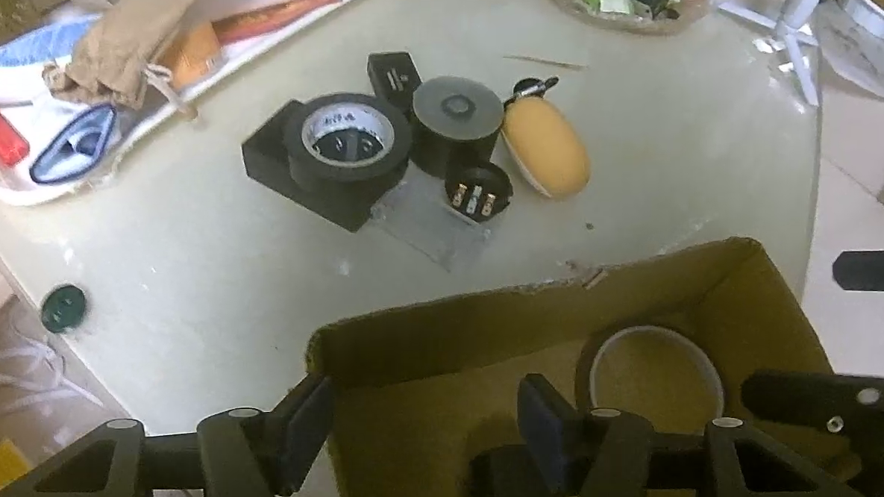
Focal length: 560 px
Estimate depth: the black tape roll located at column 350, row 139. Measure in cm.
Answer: 30.7 cm.
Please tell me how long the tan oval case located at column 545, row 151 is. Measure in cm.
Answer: 6.9 cm.
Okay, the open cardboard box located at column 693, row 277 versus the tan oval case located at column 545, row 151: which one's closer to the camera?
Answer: The open cardboard box.
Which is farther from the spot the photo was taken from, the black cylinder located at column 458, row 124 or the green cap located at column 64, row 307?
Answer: The black cylinder.
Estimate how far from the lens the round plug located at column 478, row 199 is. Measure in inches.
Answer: 12.7 in.
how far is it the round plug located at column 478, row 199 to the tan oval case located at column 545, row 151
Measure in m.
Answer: 0.051 m.
